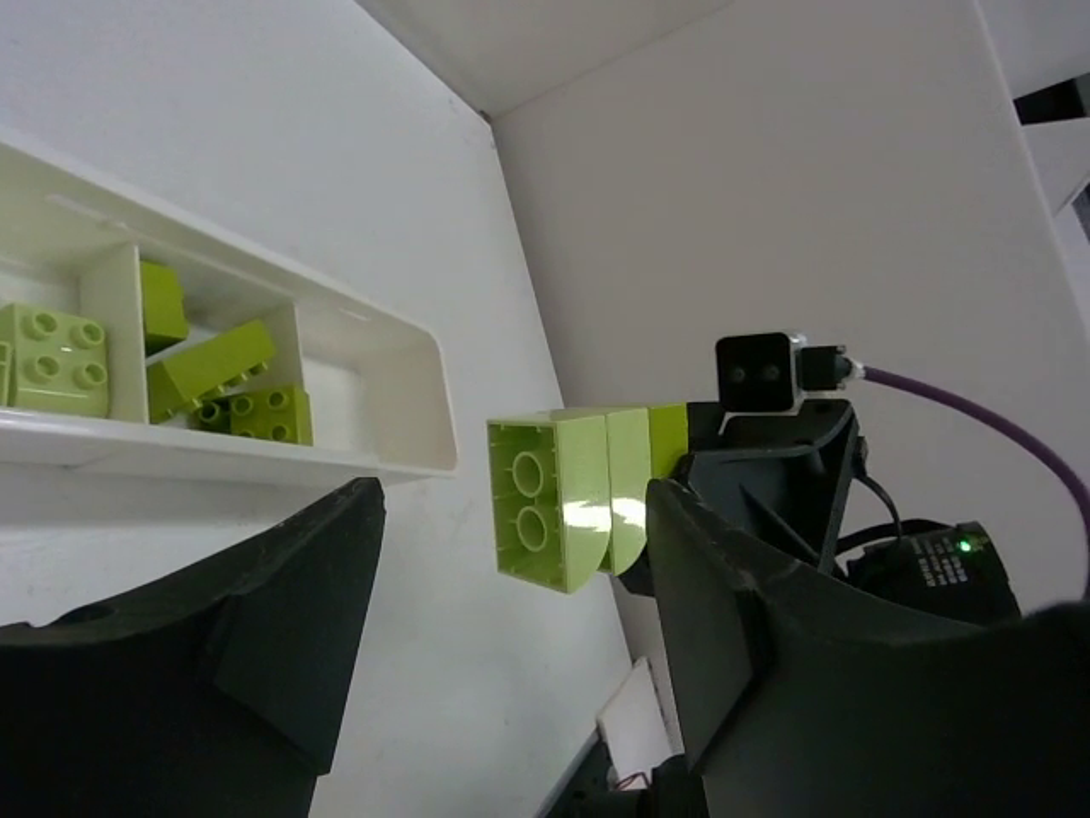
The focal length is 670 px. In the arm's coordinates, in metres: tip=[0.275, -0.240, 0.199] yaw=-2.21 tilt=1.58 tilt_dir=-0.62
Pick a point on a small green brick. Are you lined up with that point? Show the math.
Small green brick: pixel (269, 413)
Going straight down, the gripper lands at: (5, 647)
Offset right in the image: about 0.037 m
Offset up in the image: about 0.115 m
Image right, in the arm's axes = (cos(yaw), sin(yaw)) = (cos(-2.21), sin(-2.21)) = (-0.597, -0.803)
Image up, in the arm's axes = (-sin(yaw), cos(yaw)) = (0.803, -0.597)
Move = offset right * image right + offset up * image up = 0.037 * (-0.597, -0.803) + 0.115 * (0.803, -0.597) = (0.070, -0.098) m
Target = tip + move = (0.275, -0.240) + (0.070, -0.098) = (0.345, -0.338) m
Length of the move = sqrt(0.070^2 + (-0.098)^2) = 0.120 m
Lined up (within 0.02 m)? 0.120 >= 0.02, so no
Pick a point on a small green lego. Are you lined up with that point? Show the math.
Small green lego: pixel (164, 316)
Going straight down, the gripper lands at: (5, 647)
Offset right in the image: about -0.023 m, ignoring height (the point only appears right of the landing spot because of the viewpoint)
Offset up in the image: about 0.121 m
Image right, in the arm's axes = (cos(yaw), sin(yaw)) = (cos(-2.21), sin(-2.21)) = (-0.597, -0.803)
Image up, in the arm's axes = (-sin(yaw), cos(yaw)) = (0.803, -0.597)
Move = offset right * image right + offset up * image up = -0.023 * (-0.597, -0.803) + 0.121 * (0.803, -0.597) = (0.111, -0.054) m
Target = tip + move = (0.275, -0.240) + (0.111, -0.054) = (0.386, -0.294) m
Length of the move = sqrt(0.111^2 + (-0.054)^2) = 0.123 m
Lined up (within 0.02 m)? 0.123 >= 0.02, so no
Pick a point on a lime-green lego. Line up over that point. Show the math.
Lime-green lego: pixel (198, 374)
Going straight down, the gripper lands at: (5, 647)
Offset right in the image: about 0.000 m
Offset up in the image: about 0.109 m
Image right, in the arm's axes = (cos(yaw), sin(yaw)) = (cos(-2.21), sin(-2.21)) = (-0.597, -0.803)
Image up, in the arm's axes = (-sin(yaw), cos(yaw)) = (0.803, -0.597)
Move = offset right * image right + offset up * image up = 0.000 * (-0.597, -0.803) + 0.109 * (0.803, -0.597) = (0.088, -0.065) m
Target = tip + move = (0.275, -0.240) + (0.088, -0.065) = (0.363, -0.305) m
Length of the move = sqrt(0.088^2 + (-0.065)^2) = 0.109 m
Lined up already (within 0.02 m)? 0.109 >= 0.02, so no
